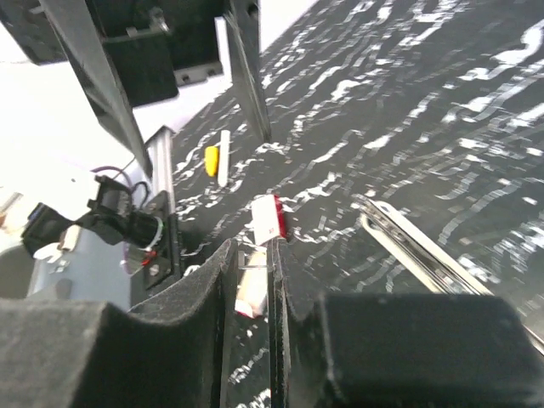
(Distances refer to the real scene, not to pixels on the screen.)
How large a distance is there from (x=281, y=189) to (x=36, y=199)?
0.340 m

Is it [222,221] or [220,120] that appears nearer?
[222,221]

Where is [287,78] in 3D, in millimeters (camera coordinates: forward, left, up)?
(580, -26, 223)

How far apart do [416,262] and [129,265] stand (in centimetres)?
52.2

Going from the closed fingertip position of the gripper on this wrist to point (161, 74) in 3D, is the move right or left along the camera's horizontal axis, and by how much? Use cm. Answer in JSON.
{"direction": "left", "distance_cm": 6.9}

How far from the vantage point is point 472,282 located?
281 millimetres

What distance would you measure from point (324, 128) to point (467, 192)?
21.5cm

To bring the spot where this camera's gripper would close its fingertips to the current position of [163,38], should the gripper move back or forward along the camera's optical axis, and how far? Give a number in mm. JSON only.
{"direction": "forward", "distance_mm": 68}

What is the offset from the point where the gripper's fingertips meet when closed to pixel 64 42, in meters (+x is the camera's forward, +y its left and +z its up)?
(0.028, 0.104, 0.105)

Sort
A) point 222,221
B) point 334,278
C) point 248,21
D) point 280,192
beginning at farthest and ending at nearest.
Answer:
point 222,221 → point 280,192 → point 334,278 → point 248,21

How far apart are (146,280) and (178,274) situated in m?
0.083

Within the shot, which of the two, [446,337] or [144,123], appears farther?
[144,123]

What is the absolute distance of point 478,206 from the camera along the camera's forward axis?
12.10 inches

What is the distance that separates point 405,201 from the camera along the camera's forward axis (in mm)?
353

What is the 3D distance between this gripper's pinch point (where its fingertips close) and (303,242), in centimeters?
26.6

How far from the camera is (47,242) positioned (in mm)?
877

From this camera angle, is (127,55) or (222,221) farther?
(222,221)

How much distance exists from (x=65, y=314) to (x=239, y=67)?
214 millimetres

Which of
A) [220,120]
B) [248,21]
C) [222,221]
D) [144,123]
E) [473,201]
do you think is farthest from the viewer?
[144,123]

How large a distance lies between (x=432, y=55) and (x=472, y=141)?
5.68 inches

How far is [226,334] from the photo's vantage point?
0.108 m

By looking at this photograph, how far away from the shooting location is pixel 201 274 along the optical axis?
98 mm

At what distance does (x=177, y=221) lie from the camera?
598mm

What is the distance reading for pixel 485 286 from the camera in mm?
277

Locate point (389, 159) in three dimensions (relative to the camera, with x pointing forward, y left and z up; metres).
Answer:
(0.386, -0.135, 0.055)

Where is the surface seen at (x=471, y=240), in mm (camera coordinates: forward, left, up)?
(298, -179, -30)

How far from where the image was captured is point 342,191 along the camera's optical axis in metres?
0.408
